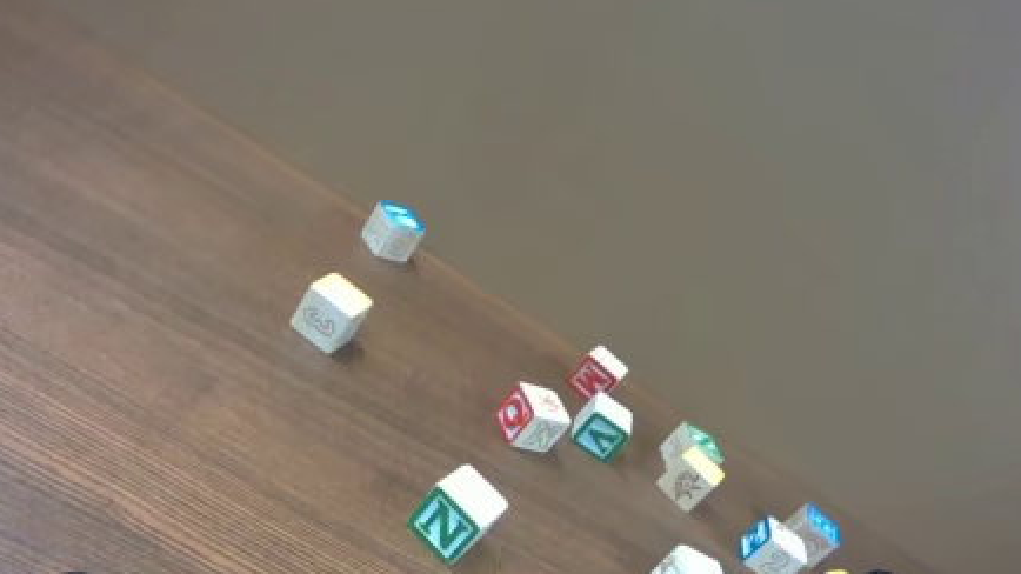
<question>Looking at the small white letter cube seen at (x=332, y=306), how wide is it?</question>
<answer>About 3.4 cm.</answer>
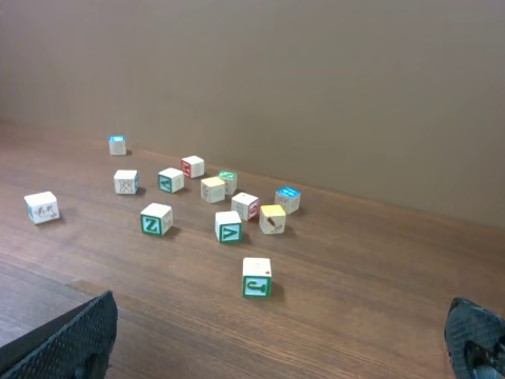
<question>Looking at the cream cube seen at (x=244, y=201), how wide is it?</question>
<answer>About 3.9 cm.</answer>
